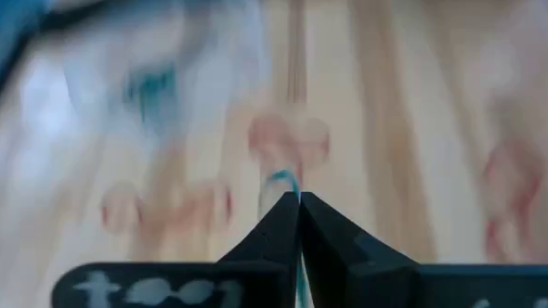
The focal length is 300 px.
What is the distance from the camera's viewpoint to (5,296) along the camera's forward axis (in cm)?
29.6

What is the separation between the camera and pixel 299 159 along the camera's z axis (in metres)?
0.273

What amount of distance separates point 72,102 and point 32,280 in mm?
237

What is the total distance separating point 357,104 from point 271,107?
0.279ft

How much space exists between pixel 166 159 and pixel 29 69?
0.380 metres

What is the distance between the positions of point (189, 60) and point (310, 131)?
201 millimetres

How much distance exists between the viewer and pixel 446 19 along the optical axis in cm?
29.8

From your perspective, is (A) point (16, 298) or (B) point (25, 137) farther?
(B) point (25, 137)

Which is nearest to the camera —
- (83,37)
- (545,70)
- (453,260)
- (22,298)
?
(453,260)

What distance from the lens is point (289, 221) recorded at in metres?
0.081

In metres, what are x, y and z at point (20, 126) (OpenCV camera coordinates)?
(-0.365, -0.039, 0.429)

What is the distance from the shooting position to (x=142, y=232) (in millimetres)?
285

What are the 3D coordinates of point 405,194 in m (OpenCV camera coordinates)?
(0.102, 0.031, 0.232)

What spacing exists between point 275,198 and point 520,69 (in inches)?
9.29

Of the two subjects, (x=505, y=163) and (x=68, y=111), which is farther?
(x=68, y=111)

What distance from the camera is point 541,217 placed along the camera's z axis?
0.199 meters

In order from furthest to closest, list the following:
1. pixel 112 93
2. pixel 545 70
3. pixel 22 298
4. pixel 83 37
pixel 83 37 > pixel 112 93 > pixel 22 298 > pixel 545 70

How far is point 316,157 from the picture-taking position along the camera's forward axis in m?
0.269

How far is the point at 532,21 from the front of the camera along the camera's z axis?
0.885 feet

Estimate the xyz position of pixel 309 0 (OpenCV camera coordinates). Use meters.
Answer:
(0.044, -0.191, 0.372)

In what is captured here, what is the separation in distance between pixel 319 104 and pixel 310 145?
46mm

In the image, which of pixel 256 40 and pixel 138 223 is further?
pixel 256 40

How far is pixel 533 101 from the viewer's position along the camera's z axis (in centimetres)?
23.6
